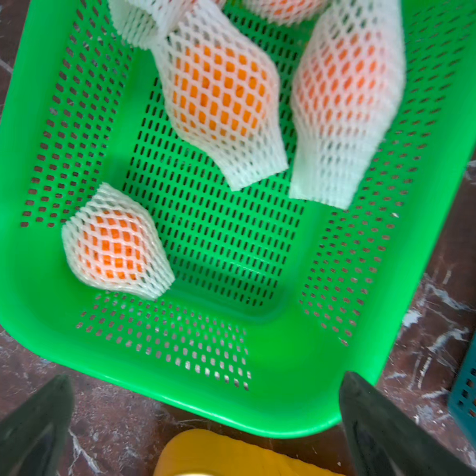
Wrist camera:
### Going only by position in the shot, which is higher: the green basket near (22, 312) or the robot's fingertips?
The green basket near (22, 312)

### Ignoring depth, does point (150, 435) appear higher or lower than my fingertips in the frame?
Lower

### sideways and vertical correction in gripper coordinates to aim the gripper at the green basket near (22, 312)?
Left: 0.114 m; down: 0.028 m

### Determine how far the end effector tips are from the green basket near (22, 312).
Around 0.135 m

